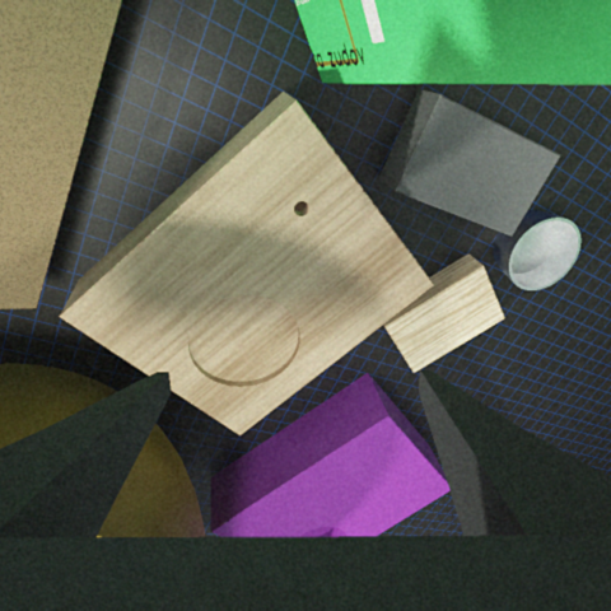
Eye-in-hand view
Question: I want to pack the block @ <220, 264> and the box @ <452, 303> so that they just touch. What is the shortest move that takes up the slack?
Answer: 15 millimeters

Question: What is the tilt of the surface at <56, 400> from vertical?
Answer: 14°

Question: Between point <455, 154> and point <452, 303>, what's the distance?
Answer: 82 millimeters

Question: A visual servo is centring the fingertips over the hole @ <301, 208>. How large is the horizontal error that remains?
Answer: 39 millimeters

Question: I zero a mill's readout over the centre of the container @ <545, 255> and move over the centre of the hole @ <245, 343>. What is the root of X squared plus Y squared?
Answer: 162 millimeters

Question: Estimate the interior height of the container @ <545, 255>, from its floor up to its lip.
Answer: 15 millimeters

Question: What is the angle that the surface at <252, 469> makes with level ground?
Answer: 90°

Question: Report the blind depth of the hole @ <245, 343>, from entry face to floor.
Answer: 4 millimeters

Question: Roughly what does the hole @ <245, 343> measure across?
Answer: 51 millimeters

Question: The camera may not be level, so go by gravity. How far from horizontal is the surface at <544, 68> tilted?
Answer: 79°

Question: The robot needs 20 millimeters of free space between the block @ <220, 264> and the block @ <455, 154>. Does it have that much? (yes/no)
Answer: no

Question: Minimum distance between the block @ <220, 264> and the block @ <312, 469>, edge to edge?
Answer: 43 millimeters

